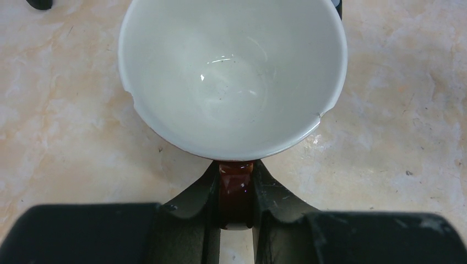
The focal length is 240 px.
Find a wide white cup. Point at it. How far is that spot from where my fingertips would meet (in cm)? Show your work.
Where the fingertips would meet: pixel (237, 163), depth ~ 14.9 cm
Wide white cup: pixel (231, 77), depth ~ 17.3 cm
Forward = object depth - fingertip depth = 17.3 - 14.9 = 2.4 cm
Right of the fingertips ~ -0.4 cm
Down from the fingertips ~ -5.9 cm
Straight-line distance = sqrt(forward**2 + right**2 + down**2) = sqrt(2.4**2 + (-0.4)**2 + (-5.9)**2) = 6.4 cm
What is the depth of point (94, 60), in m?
0.20
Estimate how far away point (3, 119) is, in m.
0.19
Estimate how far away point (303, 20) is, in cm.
13.2
